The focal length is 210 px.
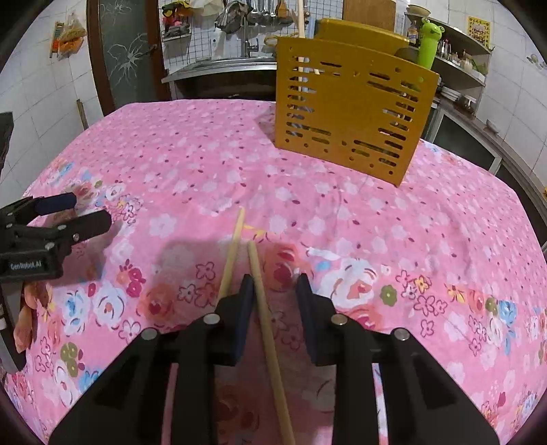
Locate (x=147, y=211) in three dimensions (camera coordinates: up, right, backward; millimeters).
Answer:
(9, -88, -128)

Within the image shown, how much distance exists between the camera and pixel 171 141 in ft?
0.64

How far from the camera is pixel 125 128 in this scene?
0.803 ft

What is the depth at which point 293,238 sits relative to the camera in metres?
0.12

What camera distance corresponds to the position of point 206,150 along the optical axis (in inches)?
7.04

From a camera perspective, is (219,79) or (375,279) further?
(219,79)

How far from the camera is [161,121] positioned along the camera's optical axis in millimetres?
243

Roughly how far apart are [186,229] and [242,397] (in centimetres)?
9.6

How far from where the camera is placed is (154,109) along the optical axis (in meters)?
0.29

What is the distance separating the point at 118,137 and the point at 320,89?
274mm

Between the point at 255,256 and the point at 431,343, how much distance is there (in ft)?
0.35

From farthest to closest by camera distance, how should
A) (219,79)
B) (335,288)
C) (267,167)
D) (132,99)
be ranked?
(132,99)
(219,79)
(267,167)
(335,288)

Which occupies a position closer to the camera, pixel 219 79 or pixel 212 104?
pixel 212 104

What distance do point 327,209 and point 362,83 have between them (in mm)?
123

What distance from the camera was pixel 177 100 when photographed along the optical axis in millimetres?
319

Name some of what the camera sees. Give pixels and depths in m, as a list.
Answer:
- table (204, 164): 0.164 m

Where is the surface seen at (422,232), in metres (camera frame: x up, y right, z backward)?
(-0.006, 0.103, -0.120)

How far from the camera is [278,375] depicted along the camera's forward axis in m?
0.07
